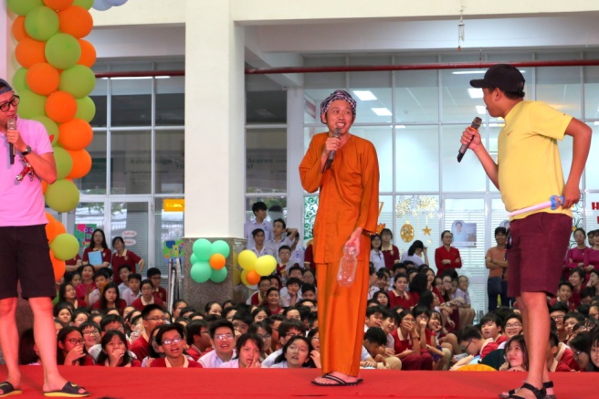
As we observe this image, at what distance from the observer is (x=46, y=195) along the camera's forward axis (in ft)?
18.5

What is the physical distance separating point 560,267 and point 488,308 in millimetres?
9595

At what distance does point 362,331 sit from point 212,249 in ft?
23.6

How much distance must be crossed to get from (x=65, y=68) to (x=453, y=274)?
841 centimetres

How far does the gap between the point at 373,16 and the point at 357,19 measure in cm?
23

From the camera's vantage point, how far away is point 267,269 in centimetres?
1180

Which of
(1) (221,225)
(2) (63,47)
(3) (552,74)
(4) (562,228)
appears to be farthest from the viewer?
(3) (552,74)

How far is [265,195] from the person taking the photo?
664 inches

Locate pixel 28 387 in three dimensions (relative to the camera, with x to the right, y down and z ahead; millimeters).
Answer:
(-1331, 925, 4785)

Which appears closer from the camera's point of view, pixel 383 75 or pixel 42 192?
pixel 42 192

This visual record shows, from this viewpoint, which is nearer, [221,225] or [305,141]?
[221,225]

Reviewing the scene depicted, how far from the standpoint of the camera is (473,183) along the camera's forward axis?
1632 cm

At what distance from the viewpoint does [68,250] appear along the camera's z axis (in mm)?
5883

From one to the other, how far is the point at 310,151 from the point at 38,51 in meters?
2.01

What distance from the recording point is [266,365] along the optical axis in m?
6.65

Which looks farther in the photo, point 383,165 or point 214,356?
point 383,165

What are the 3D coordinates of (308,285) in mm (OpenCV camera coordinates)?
(100, 986, 11153)

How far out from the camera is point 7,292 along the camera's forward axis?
180 inches

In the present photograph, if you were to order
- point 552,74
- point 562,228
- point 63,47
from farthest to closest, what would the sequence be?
point 552,74 → point 63,47 → point 562,228

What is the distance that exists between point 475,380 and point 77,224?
13.1m

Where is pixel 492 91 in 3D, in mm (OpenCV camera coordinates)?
(847, -473, 4263)

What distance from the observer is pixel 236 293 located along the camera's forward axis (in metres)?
12.1

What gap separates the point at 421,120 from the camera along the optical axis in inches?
652
